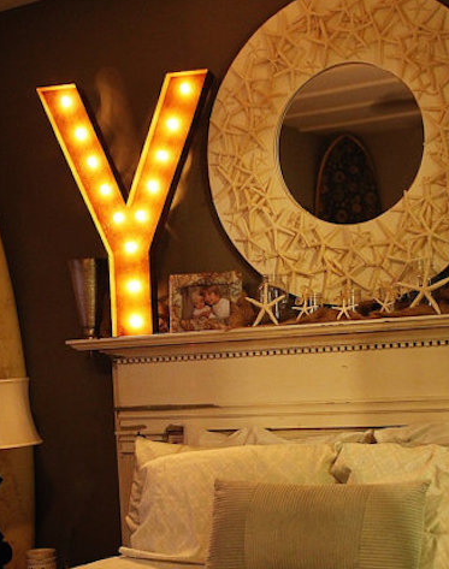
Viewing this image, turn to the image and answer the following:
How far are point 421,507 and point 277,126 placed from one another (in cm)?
152

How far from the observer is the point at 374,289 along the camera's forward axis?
11.9 feet

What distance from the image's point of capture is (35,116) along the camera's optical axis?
14.5ft

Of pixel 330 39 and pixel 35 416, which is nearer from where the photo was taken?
pixel 330 39

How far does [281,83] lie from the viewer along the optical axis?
3.81 metres

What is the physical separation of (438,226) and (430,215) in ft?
0.15

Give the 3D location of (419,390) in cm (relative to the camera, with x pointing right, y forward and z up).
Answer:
(61, 345, -33)

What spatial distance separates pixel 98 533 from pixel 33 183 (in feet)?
4.62

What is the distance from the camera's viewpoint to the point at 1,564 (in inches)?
153

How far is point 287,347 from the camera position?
369cm

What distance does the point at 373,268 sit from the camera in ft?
11.9

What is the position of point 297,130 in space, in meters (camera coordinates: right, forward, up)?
(0.25, 3.78, 0.52)

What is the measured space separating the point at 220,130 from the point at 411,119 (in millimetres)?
695

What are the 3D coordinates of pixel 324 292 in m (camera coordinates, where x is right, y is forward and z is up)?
(0.33, 3.70, -0.03)

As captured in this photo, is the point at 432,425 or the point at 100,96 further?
the point at 100,96

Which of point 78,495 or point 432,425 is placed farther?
point 78,495

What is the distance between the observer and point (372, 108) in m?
3.65

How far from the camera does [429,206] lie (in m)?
3.53

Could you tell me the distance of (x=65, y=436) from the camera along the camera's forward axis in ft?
14.1

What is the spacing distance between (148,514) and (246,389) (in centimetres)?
64

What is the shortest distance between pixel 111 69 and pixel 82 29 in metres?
0.22
